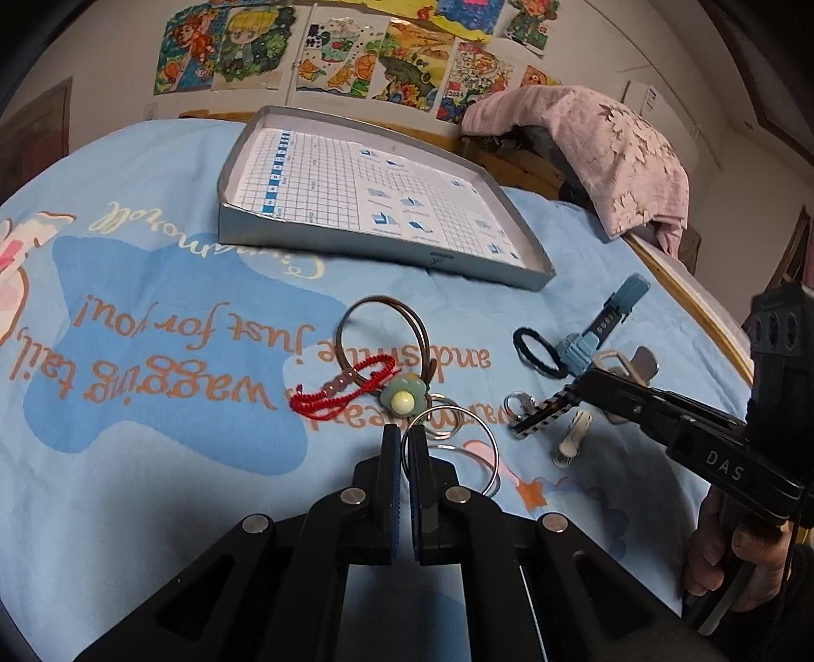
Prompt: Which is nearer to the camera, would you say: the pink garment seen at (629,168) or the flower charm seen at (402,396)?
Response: Going with the flower charm.

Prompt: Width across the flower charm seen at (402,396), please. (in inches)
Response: About 0.9 in, judging by the image.

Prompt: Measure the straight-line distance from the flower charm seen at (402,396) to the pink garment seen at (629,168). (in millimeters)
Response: They're about 707 mm apart.

